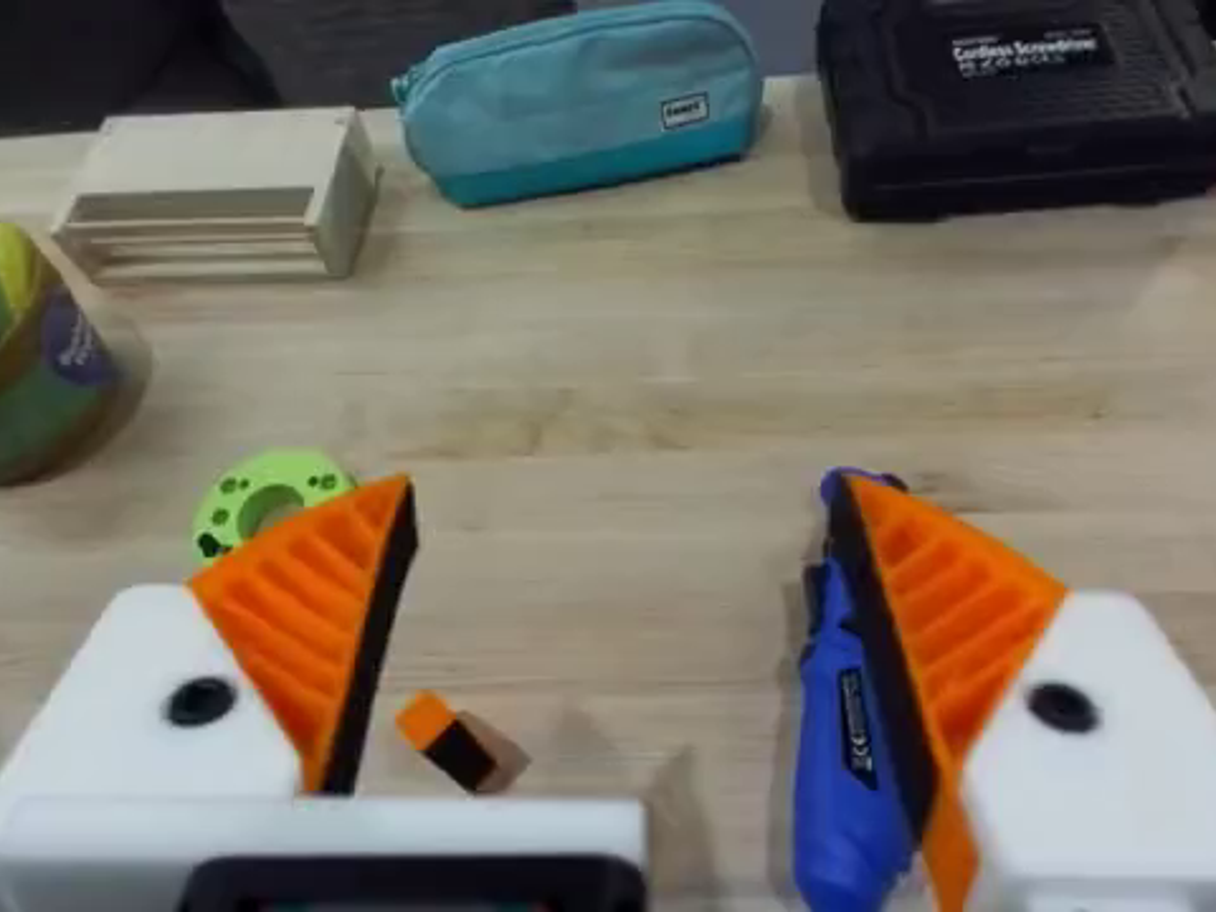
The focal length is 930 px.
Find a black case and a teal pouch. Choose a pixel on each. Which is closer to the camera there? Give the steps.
Black case: pixel (1085, 112), depth ≈ 53.5 cm
Teal pouch: pixel (606, 97), depth ≈ 59.4 cm
Depths: 53.5 < 59.4
Answer: black case
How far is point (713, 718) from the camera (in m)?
0.440
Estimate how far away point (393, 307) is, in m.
0.598
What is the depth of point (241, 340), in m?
0.597
